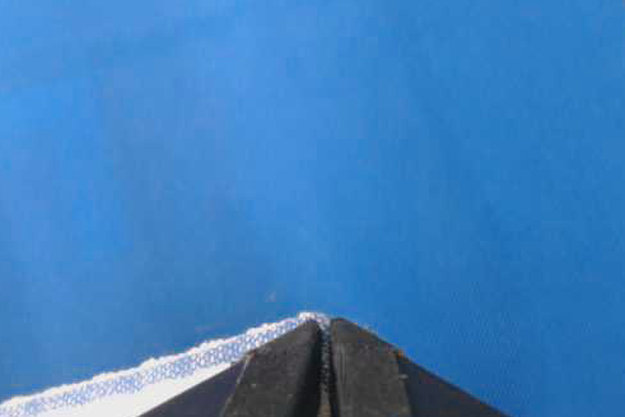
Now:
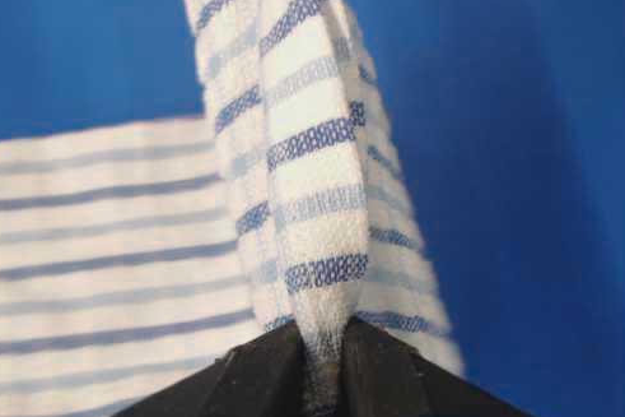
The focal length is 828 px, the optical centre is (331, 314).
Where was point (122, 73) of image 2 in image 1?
out of view
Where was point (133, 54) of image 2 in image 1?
out of view
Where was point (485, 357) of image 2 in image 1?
out of view
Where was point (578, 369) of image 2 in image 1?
out of view
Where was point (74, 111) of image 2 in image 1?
out of view
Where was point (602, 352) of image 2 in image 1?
out of view
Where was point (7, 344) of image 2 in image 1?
out of view
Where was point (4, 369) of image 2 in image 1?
out of view
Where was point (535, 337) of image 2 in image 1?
out of view
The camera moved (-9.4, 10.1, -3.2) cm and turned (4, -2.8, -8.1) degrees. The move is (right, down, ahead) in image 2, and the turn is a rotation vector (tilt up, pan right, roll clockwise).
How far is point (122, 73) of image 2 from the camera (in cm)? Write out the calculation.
Match in image 1: out of view, so can't triangulate
Estimated depth ~ 31.4 cm
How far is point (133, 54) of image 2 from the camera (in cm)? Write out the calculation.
Match in image 1: out of view, so can't triangulate
Estimated depth ~ 31.8 cm
